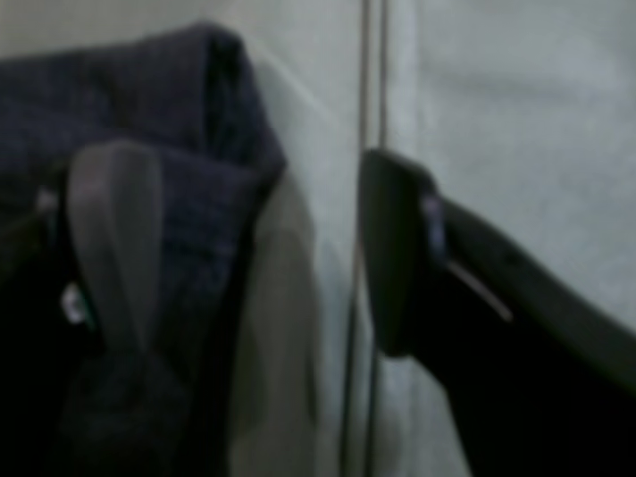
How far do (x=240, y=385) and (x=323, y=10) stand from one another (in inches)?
4.43

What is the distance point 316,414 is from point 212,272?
1.75 inches

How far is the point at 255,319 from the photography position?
13.0cm

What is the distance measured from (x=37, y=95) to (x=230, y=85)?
51 millimetres

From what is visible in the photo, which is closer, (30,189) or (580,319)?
(580,319)

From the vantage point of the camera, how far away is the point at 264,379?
0.417 ft

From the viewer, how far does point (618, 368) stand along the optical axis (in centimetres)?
5.9

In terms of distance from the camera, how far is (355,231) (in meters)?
0.137

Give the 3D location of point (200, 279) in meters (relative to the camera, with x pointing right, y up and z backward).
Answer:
(-0.031, -0.011, -0.125)

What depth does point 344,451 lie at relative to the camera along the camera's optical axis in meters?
0.126

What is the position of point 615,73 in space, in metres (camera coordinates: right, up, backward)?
(0.085, 0.048, -0.152)

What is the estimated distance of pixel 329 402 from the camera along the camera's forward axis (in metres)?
0.128

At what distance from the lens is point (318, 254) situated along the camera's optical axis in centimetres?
13.5

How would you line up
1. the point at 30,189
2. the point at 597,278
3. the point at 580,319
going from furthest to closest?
the point at 597,278 → the point at 30,189 → the point at 580,319

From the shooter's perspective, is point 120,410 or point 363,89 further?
point 363,89

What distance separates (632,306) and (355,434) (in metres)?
0.079

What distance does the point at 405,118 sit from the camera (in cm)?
14.4

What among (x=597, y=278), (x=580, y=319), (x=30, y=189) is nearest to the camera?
(x=580, y=319)

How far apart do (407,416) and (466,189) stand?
63 millimetres

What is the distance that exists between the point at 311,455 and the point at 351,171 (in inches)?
2.96

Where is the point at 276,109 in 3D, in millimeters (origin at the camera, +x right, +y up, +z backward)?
(-13, 38, -142)

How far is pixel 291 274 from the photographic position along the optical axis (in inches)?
5.24
